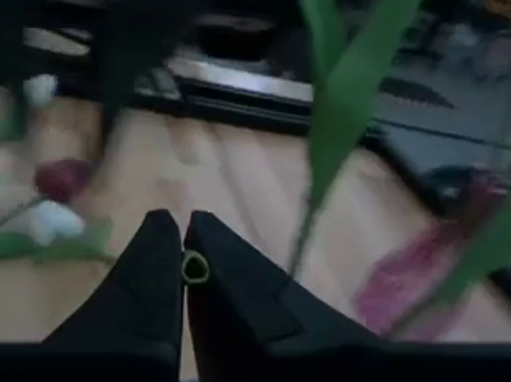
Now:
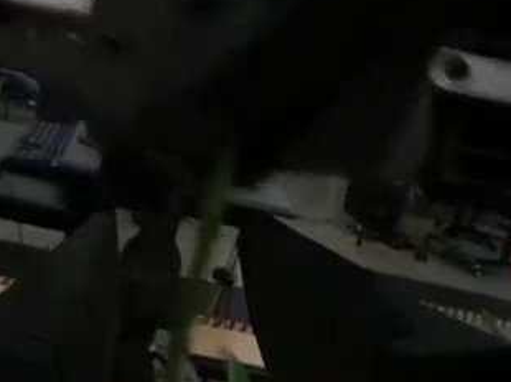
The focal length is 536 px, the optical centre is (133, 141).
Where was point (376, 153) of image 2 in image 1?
moved
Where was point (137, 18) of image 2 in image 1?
out of view
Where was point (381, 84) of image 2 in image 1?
out of view
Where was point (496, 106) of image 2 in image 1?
out of view
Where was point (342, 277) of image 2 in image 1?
on the gripper
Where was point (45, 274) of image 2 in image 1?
on the gripper
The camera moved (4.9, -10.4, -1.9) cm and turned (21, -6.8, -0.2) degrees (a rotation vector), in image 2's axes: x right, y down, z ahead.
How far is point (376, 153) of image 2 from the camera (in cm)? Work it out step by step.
Match in image 1: it moved, so can't triangulate
Estimated depth ≈ 10.8 cm
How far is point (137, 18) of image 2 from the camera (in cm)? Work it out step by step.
Match in image 1: out of view, so can't triangulate
Estimated depth ≈ 10.2 cm
